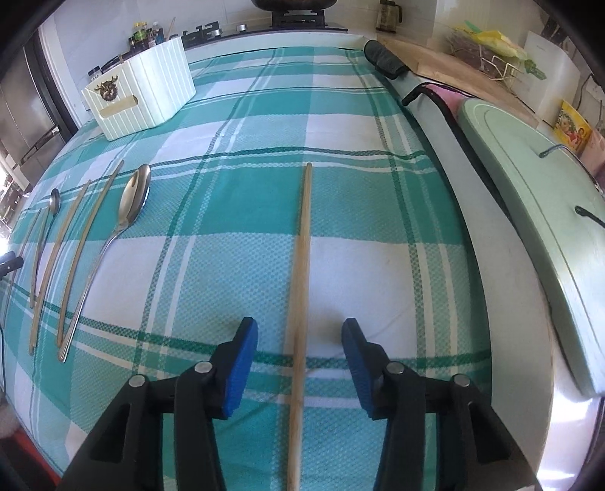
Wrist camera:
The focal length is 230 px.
distance camera point x=315, y=366
Measure in cm. Answer: Roughly 11.5 centimetres.
How far does the camera sit from point x=349, y=182 in cm? Answer: It's about 17.1 centimetres away.
How far is point x=315, y=366 located from point x=277, y=114 in cm? Answer: Straight line: 25.6 centimetres.
What's the camera depth reading for point x=277, y=114 in cm? Answer: Approximately 22.9 centimetres.
